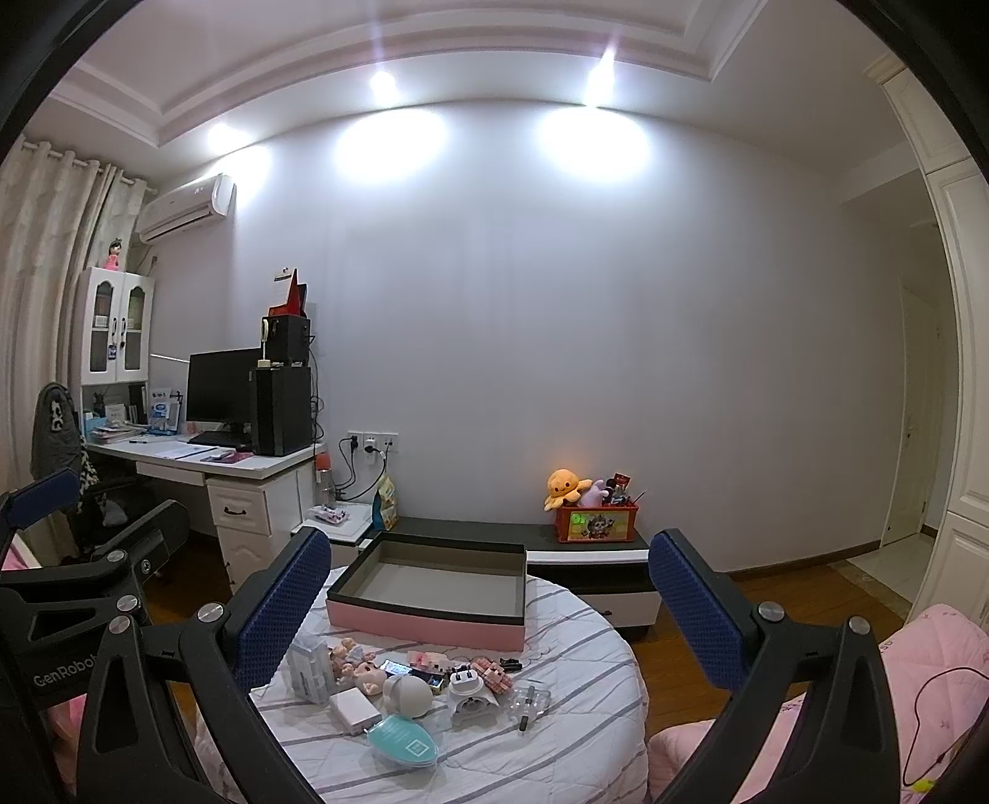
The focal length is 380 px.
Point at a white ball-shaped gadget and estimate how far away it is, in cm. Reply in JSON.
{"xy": [407, 693], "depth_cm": 29.3}
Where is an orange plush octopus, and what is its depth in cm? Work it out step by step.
Position in the image: (564, 487)
Endpoints: (558, 507), (573, 473)
Apparent span = sqrt((573 - 558)^2 + (507 - 473)^2) = 37 px
Physical span ≈ 14.6 cm
Depth = focal length * physical span / apparent span = 380 * 14.6 / 37 = 149.9 cm
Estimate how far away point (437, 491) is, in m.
1.671
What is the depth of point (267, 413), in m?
1.330
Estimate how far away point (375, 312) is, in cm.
160.2
